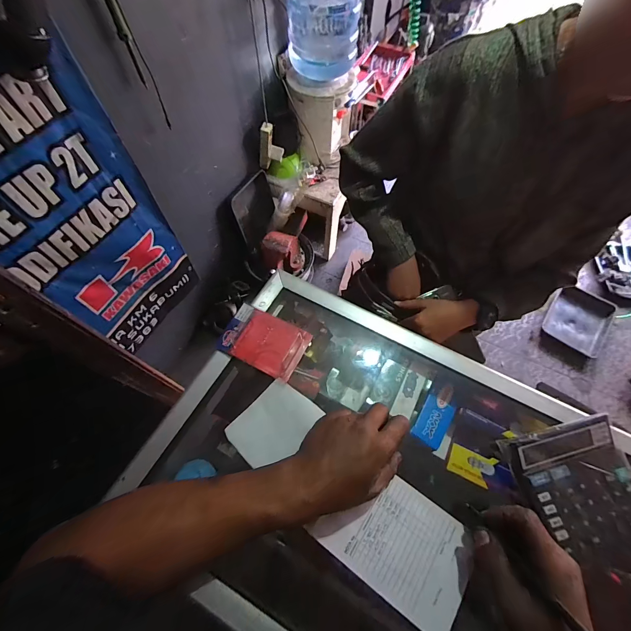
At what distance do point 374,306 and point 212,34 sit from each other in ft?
3.13

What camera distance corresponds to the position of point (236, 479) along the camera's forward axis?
1.024 ft

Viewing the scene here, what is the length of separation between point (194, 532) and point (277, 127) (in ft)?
4.78

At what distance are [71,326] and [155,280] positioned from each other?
542 mm

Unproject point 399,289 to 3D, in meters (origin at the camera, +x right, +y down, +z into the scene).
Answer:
(0.162, -0.050, 0.606)

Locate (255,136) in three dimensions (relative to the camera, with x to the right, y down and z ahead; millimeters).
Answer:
(-246, -737, 1296)

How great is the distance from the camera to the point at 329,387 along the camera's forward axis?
0.53m

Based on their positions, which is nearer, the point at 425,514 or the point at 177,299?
the point at 425,514

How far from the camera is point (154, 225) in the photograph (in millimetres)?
1008

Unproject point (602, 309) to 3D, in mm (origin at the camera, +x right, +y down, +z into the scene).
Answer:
(1419, -32, 1555)

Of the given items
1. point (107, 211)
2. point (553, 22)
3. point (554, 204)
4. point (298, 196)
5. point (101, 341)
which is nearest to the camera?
point (553, 22)

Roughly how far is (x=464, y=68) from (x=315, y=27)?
93.5cm

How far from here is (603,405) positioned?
4.473 feet

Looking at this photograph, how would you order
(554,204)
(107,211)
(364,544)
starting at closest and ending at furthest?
(364,544) → (554,204) → (107,211)

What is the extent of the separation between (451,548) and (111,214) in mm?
1018

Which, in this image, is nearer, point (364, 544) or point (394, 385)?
point (364, 544)

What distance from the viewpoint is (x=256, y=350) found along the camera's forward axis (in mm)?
431

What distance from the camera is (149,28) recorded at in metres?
0.74

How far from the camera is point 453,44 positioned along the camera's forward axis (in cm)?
43.4

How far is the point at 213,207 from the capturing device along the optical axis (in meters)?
1.27

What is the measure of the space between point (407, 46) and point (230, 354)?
6.718ft

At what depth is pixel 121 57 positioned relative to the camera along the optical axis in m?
0.72

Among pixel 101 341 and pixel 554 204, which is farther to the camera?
pixel 101 341
